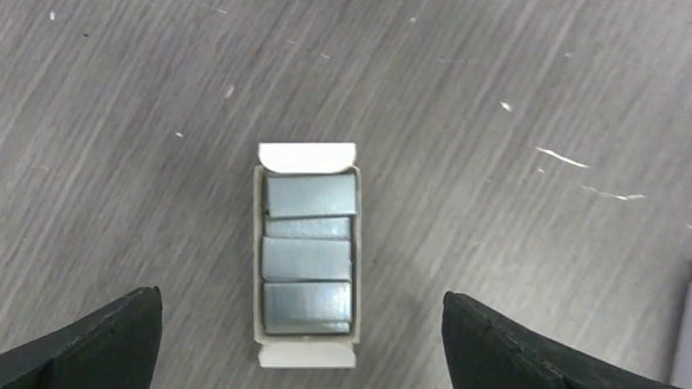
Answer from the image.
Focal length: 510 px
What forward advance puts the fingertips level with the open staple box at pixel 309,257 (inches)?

0.4 inches more.

